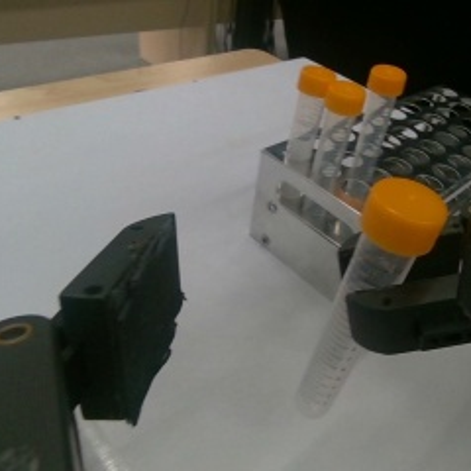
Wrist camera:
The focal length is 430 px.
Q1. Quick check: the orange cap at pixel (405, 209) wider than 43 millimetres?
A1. No.

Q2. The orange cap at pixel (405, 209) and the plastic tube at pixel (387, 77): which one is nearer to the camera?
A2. The orange cap is closer to the camera.

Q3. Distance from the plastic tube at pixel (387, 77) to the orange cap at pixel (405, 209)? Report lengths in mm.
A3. It comes to 166 millimetres.

